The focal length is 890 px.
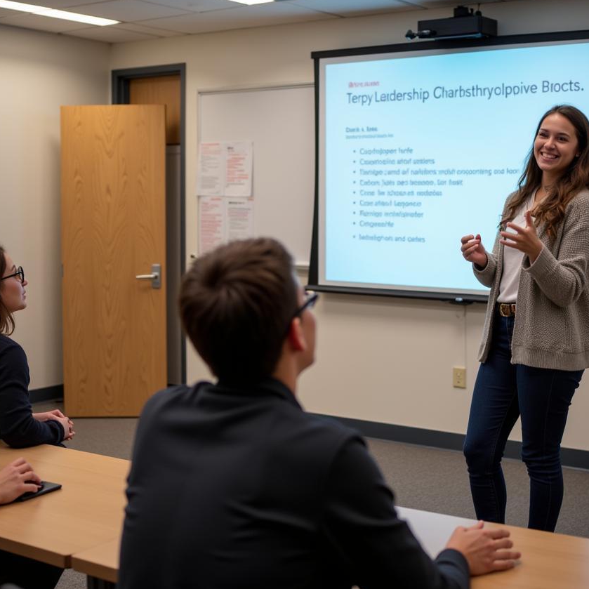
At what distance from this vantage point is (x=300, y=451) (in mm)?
1238

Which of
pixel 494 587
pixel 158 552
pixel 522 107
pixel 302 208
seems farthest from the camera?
pixel 302 208

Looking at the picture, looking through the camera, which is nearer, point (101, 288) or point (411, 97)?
point (411, 97)

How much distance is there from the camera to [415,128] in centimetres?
510

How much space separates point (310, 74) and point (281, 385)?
175 inches

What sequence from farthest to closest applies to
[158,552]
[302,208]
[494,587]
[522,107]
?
[302,208], [522,107], [494,587], [158,552]

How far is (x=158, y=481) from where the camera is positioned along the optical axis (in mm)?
1303

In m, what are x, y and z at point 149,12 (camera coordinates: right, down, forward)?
(-0.87, -1.69, 5.37)

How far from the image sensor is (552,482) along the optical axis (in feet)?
9.49

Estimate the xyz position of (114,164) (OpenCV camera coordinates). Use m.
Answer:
(-1.22, -0.88, 6.06)

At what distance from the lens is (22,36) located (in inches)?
237

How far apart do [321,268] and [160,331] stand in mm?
1333

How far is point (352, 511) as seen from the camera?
1245mm

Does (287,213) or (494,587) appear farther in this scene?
(287,213)

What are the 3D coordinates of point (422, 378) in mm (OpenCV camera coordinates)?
(758, 493, 5240)

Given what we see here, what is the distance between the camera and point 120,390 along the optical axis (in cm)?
614

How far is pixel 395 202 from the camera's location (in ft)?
17.0

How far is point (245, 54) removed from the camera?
584 centimetres

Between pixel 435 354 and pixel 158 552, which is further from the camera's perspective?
pixel 435 354

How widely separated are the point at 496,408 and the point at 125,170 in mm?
3785

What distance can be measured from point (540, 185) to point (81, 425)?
384 centimetres

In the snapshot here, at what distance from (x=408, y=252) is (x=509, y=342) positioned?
2273 millimetres

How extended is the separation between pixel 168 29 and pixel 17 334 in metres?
2.29
